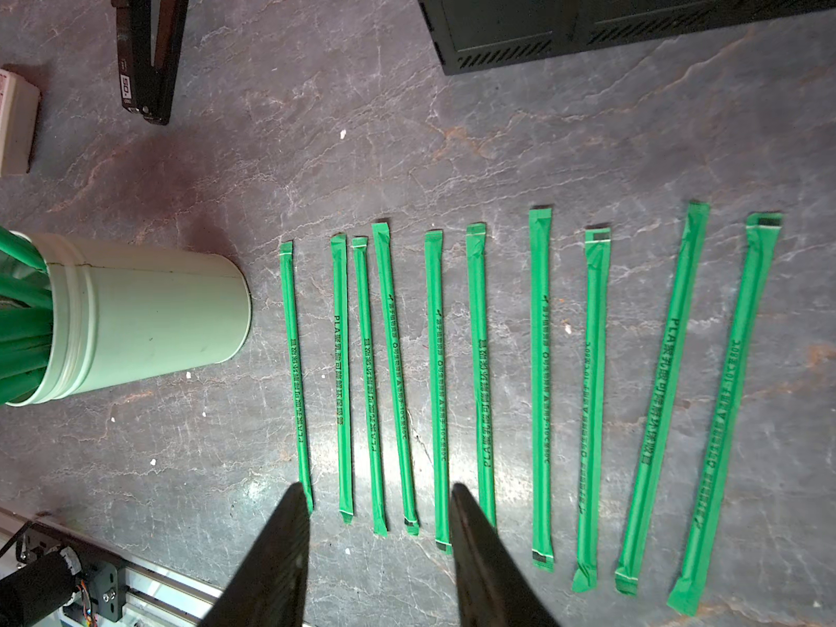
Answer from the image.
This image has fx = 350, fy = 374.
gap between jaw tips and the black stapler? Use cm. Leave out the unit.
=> 44.6
